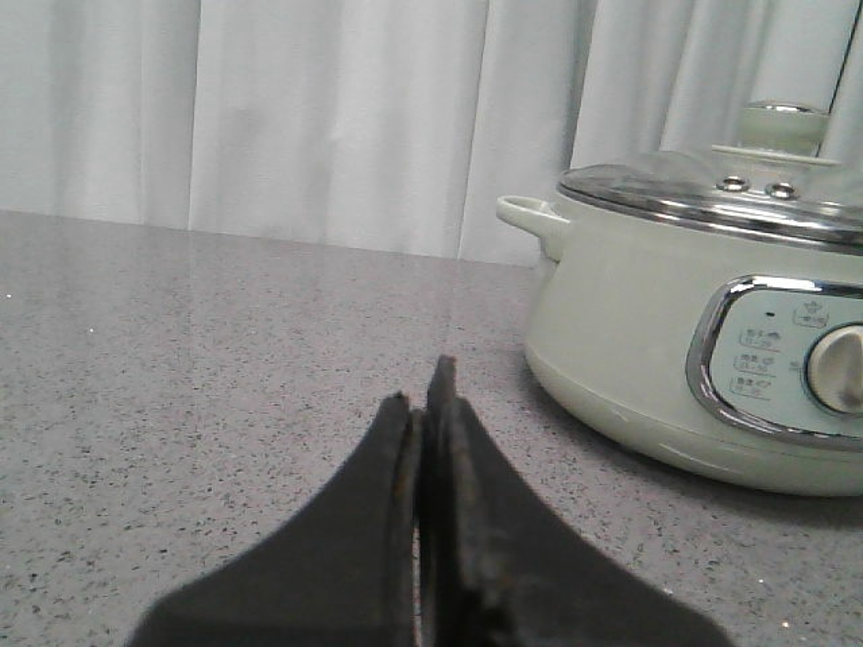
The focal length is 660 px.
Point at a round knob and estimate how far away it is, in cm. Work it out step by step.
Location: (834, 370)
Opposite edges: (834, 330), (834, 409)
Apparent span = 409 − 330 = 79 px
Physical span ≈ 3.4 cm
Distance from the camera = focal length × physical span / apparent span = 660 × 3.4 / 79 = 28.4 cm
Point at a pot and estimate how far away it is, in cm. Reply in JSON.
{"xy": [696, 320], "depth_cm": 30.5}
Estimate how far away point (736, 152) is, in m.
0.372
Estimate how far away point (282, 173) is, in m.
0.750
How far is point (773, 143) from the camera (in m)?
0.374
